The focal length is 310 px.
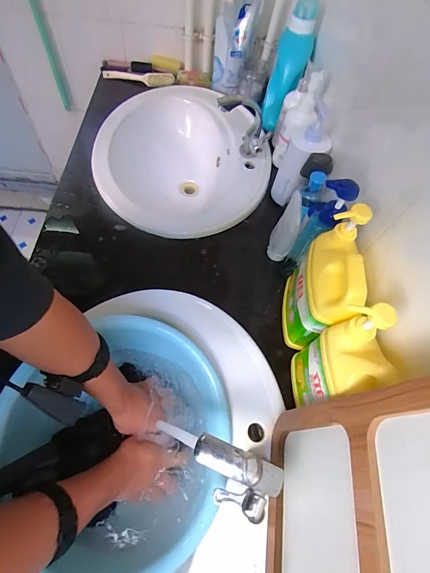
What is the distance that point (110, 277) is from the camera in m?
0.61

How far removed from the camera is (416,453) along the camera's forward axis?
0.29 metres

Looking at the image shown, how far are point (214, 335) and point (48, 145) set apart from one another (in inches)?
51.53

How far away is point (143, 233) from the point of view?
0.68 m

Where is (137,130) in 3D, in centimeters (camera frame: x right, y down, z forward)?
(-23.5, -47.0, 90.4)

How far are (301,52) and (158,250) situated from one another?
1.872 ft

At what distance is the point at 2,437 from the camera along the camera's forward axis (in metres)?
0.39

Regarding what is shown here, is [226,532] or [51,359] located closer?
[51,359]

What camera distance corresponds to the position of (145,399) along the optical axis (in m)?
0.49

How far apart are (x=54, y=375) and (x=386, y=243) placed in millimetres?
478

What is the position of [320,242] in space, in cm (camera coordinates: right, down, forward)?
(16.2, -7.1, 49.3)

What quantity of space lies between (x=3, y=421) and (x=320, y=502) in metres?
0.41

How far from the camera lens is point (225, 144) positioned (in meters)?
0.83

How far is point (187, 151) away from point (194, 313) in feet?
1.80

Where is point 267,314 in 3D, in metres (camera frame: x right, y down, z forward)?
(0.099, 0.051, 0.622)

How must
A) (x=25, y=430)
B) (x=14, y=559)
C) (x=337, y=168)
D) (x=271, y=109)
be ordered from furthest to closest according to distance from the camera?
(x=271, y=109) → (x=337, y=168) → (x=25, y=430) → (x=14, y=559)

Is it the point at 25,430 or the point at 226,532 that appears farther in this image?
the point at 226,532

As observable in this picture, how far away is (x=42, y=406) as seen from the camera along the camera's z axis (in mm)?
350

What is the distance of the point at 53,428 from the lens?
0.45 meters

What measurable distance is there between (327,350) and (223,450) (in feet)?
0.60

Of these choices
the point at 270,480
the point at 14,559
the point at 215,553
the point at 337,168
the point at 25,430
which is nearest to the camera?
the point at 14,559

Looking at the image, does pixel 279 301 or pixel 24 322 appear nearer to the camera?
pixel 24 322

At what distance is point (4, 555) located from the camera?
269 millimetres
